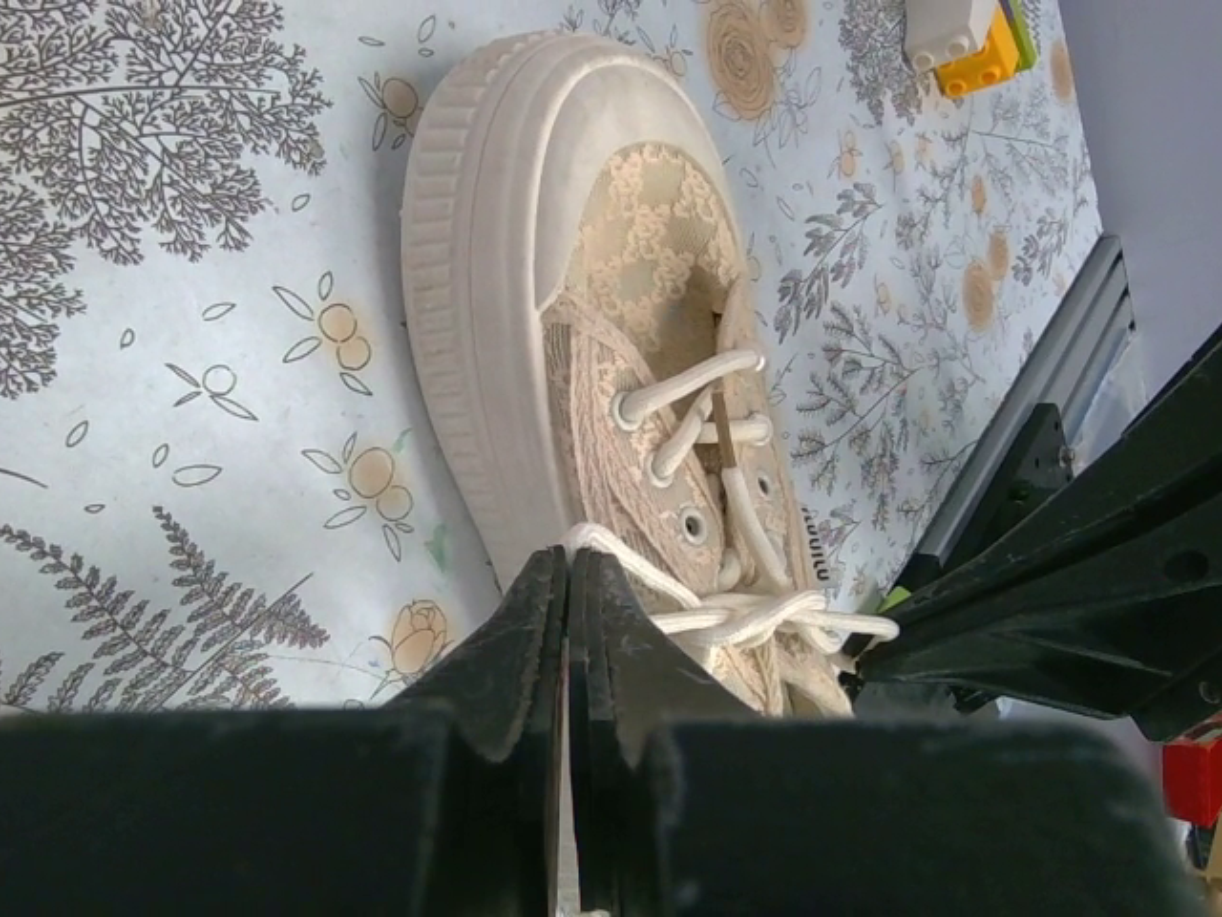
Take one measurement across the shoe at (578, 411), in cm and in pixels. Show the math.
Actual size ≈ 8.6 cm
Endpoints: (448, 460), (758, 345)
Size in pixels = √((758 − 448)² + (460 − 345)²) = 331 px
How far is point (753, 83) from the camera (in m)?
0.309
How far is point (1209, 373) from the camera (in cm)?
19.1
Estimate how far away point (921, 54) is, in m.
0.390
